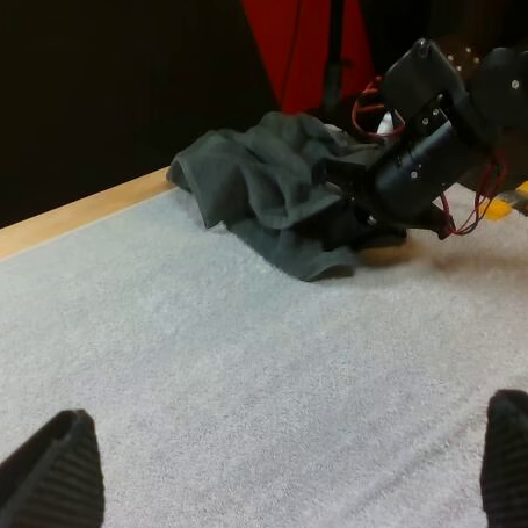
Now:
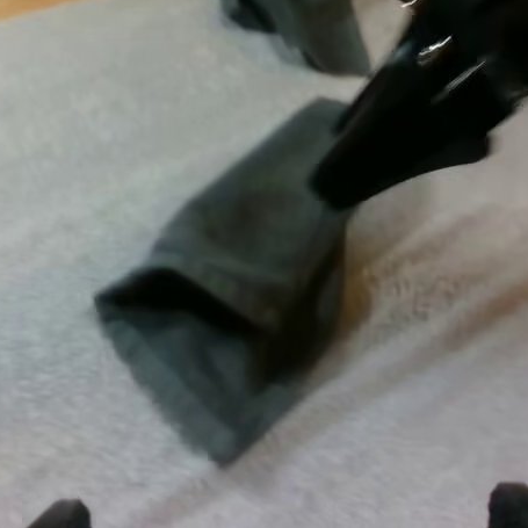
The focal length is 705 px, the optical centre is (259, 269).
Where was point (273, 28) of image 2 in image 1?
[316, 274]
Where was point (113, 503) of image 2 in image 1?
out of view
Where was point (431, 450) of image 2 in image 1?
out of view
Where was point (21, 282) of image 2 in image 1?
out of view
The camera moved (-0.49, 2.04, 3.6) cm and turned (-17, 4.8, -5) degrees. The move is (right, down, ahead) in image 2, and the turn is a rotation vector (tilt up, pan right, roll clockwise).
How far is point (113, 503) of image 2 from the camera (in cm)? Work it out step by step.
Same point in image 1: out of view, so can't triangulate
Depth ≈ 38.4 cm
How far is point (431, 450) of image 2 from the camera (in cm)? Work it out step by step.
Same point in image 1: out of view, so can't triangulate
Depth ≈ 42.8 cm
